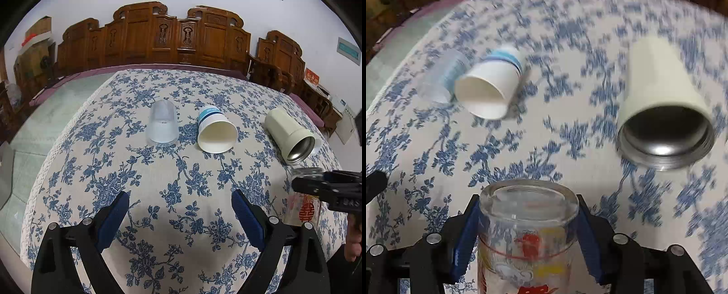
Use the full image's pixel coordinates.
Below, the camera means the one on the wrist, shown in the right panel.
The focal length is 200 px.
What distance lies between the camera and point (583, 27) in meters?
0.325

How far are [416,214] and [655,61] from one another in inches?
12.09

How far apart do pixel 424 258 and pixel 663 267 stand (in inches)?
3.63

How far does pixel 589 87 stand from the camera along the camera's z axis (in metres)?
0.249

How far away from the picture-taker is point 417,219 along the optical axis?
7.69 inches

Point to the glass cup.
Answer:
[528,256]

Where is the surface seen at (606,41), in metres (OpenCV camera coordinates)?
(0.103, -0.174, 0.294)

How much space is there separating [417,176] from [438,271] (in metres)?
0.217

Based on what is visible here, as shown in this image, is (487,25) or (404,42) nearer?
(487,25)

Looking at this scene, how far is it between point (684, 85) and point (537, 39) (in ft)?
0.887

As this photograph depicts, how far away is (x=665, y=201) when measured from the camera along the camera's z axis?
0.554ft

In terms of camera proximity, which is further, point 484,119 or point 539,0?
point 539,0

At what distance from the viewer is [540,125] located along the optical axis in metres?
0.232

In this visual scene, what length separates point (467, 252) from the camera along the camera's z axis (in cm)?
7.4

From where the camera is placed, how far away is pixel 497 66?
21.3cm

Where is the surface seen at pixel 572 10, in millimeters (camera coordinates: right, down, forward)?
(62, -298, 368)

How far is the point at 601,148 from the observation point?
0.680 ft

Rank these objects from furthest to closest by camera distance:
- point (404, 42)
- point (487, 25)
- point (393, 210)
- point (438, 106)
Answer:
point (404, 42) → point (487, 25) → point (438, 106) → point (393, 210)
